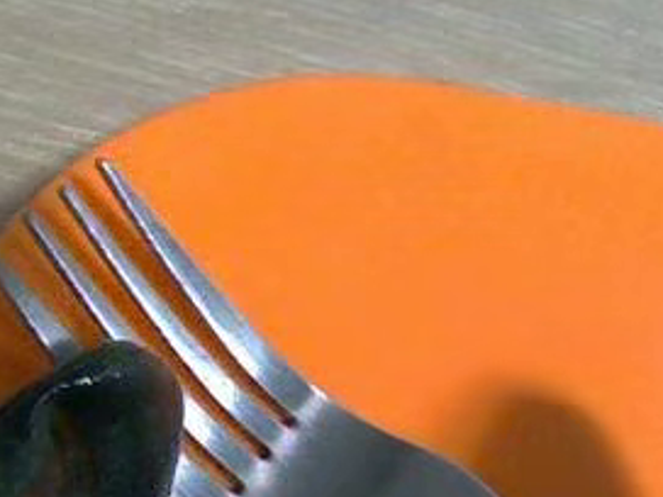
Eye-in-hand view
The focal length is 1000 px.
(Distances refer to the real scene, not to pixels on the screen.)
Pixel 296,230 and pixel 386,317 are 1.8 centimeters apart.
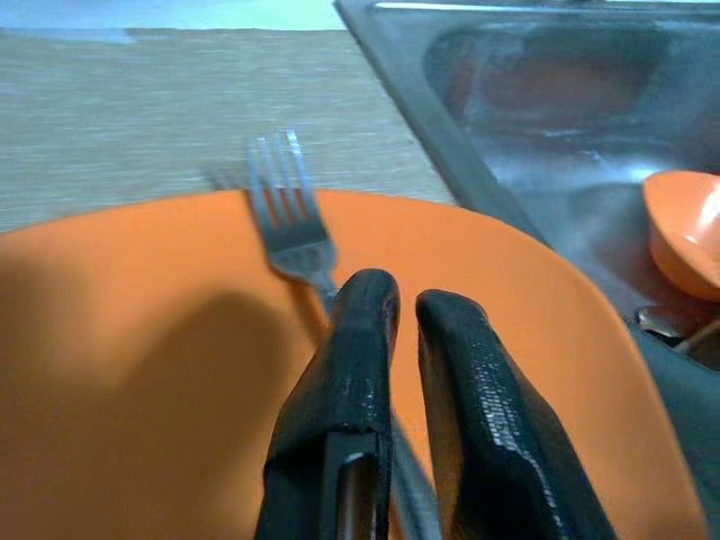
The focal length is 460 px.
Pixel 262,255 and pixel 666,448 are 14.1 centimeters apart.
